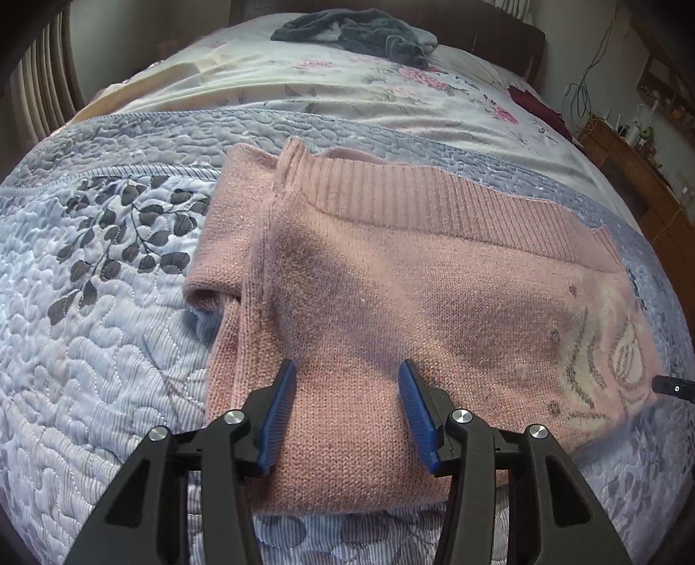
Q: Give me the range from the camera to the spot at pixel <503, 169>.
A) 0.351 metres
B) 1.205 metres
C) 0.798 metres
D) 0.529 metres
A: A
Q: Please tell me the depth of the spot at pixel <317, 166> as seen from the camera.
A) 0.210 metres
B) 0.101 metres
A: A
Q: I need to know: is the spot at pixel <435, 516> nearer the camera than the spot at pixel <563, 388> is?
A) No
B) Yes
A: B
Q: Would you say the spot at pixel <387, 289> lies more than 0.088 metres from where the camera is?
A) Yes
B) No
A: A
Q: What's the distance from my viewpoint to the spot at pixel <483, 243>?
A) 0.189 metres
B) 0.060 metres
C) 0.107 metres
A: A
